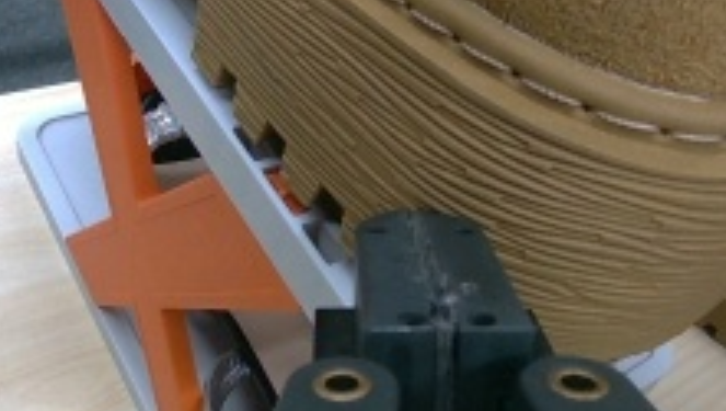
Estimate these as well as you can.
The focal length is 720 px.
Q1. Distance of the stand at x=156, y=235 from the lens? Measure in millimetres. Just the number.
A1. 192

Q2. Depth to the ribbed sole at x=517, y=136, please. Measure in millimetres. Just the number.
A2. 92

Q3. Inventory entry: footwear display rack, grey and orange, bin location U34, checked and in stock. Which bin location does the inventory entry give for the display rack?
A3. U34

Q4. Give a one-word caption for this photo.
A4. Shoe

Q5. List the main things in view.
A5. Shoe with ridged sole, grey and orange rack, dark gripper, wooden surface

Q6. depth of the spot at x=241, y=192
Measure in millimetres. Just the number.
A6. 139

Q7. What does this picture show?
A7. A dark gripper is up against the tan, ridged sole of a shoe that rests on a grey and orange rack standing on a light wooden surface.

Q8. Estimate, in the real 3D scene, the distance from the stand at x=156, y=235 to the ribbed sole at x=517, y=136. Measure in millimetres. Just the number.
A8. 127

